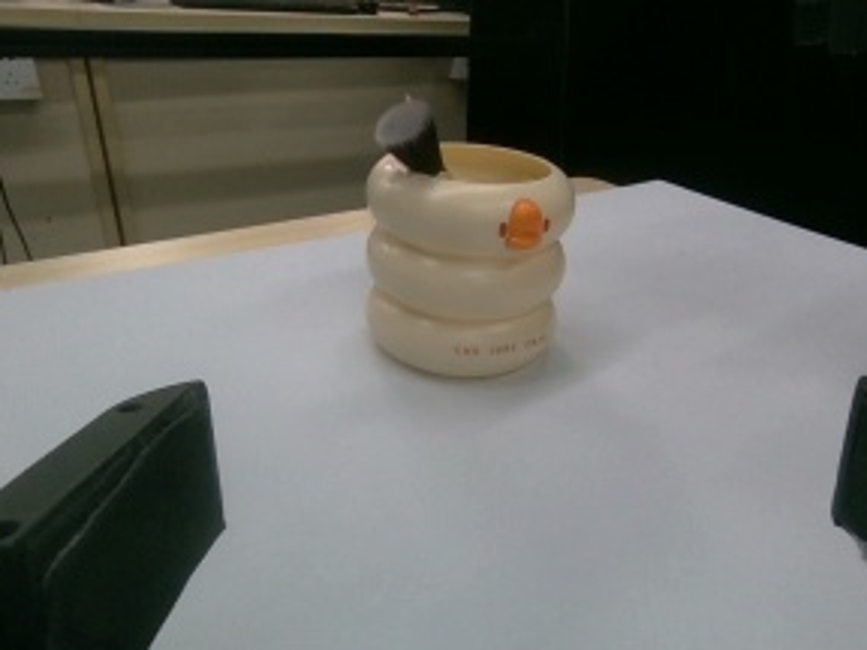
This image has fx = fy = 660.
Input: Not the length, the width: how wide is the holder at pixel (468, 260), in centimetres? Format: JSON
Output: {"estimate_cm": 10}
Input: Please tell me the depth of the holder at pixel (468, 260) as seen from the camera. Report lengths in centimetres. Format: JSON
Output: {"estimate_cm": 30}
